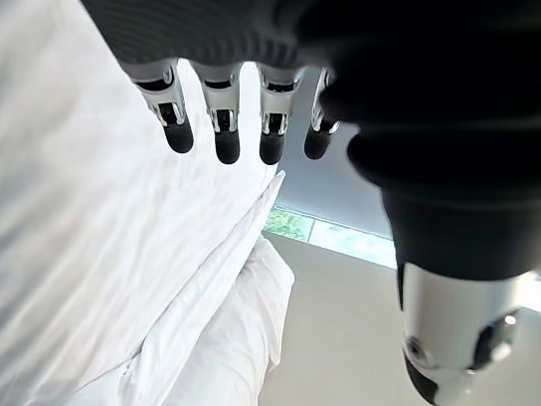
Question: in the picture how much farther away the surface at x=118, y=265 is than the surface at x=153, y=9
Options: 686 mm | 312 mm
Answer: 312 mm

Question: What's the depth of the surface at x=266, y=275 in this frame?
Options: 1800 mm | 608 mm | 873 mm | 1254 mm
Answer: 1254 mm

Question: Can you measure the surface at x=355, y=289 to the surface at x=47, y=104?
Options: 1323 mm | 2307 mm
Answer: 1323 mm

Question: If I'm looking through this camera, how far away is the surface at x=47, y=104?
Options: 70 mm | 133 mm | 253 mm | 479 mm
Answer: 253 mm

Question: Is the surface at x=160, y=287 nearer to the camera than the surface at x=270, y=285, or the other way round?
Options: the surface at x=270, y=285 | the surface at x=160, y=287
Answer: the surface at x=160, y=287

Question: The surface at x=355, y=289 is how far from the camera?
Options: 2850 mm | 1362 mm | 5966 mm
Answer: 1362 mm

